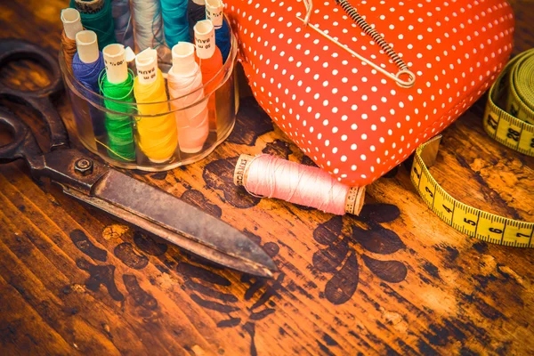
| sensor-to-pink thread spool at (296, 184) distance | 0.365 m |
| pixel (376, 2) distance from lens | 0.380 m |
| the yellow thread spool at (156, 108) camera range | 0.362 m |
| the safety pin distance from viewpoint | 0.363 m |
